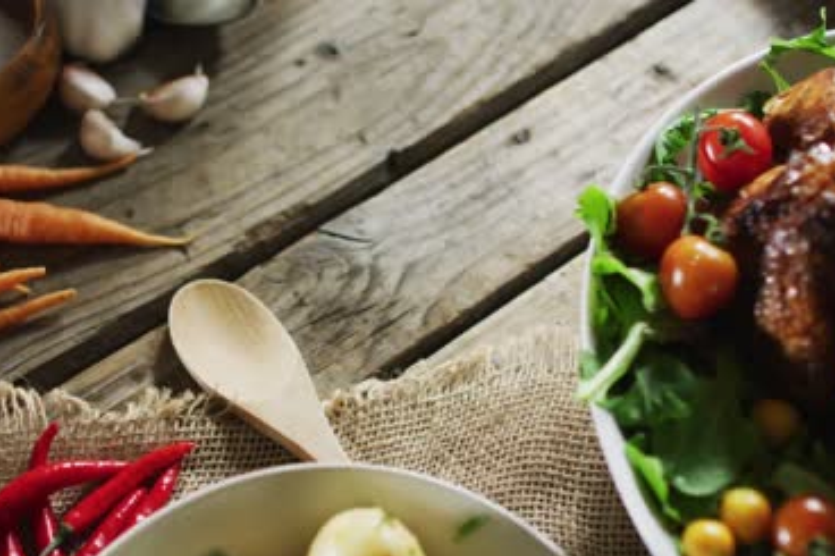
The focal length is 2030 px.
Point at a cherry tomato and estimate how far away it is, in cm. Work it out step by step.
Pixel: (697, 278)
Edge pixels: (681, 237), (711, 314)
Size in pixels = sqrt((711 - 681)**2 + (314 - 237)**2) = 83 px
Physical size ~ 3.1 cm
Distance = focal length * physical size / size in pixels = 2030 * 3.1 / 83 = 75.8 cm
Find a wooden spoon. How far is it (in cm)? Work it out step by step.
Pixel: (250, 366)
Edge pixels: (182, 289), (336, 461)
Size in pixels = sqrt((336 - 182)**2 + (461 - 289)**2) = 231 px
Physical size ~ 9.9 cm
Distance = focal length * physical size / size in pixels = 2030 * 9.9 / 231 = 87.0 cm
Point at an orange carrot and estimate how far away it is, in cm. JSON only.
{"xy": [19, 221], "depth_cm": 90.9}
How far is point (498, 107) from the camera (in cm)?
96.0
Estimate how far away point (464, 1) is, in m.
0.994
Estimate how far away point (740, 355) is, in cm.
77.9
